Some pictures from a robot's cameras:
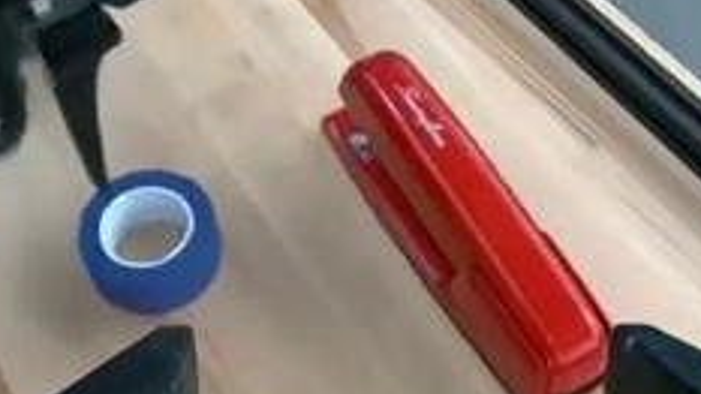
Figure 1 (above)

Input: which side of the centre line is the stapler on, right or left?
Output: Right
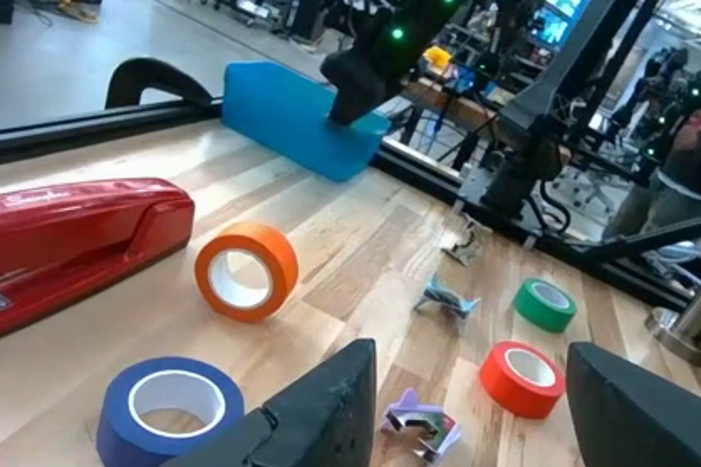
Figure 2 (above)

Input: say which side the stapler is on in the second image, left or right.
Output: Left
